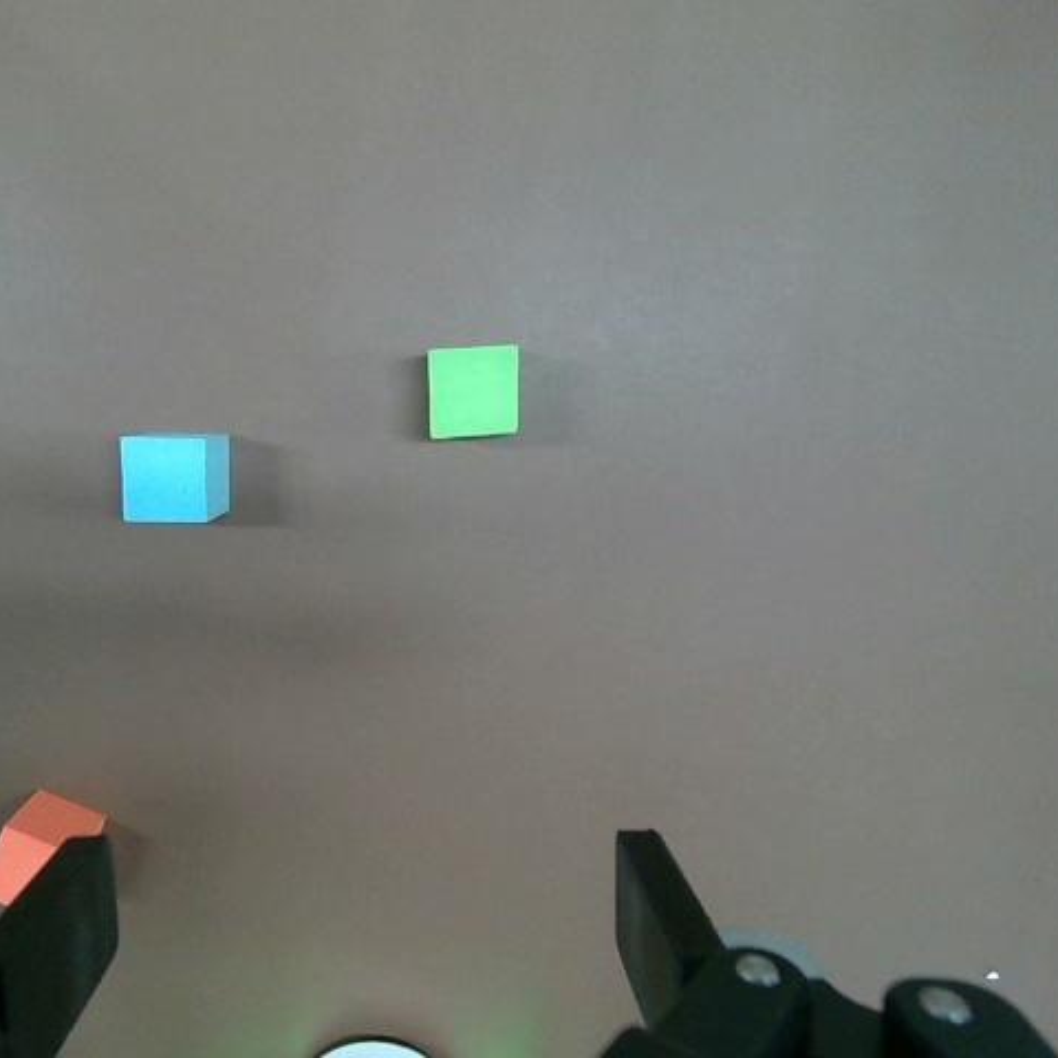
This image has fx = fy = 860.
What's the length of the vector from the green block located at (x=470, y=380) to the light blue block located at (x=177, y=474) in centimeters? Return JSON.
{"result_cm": 21.1}

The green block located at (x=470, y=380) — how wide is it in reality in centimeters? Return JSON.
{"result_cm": 5.8}

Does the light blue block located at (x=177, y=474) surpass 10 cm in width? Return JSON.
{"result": false}

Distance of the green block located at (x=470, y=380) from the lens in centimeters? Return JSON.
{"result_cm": 57.2}

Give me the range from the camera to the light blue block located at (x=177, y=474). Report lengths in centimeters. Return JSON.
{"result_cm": 58.7}

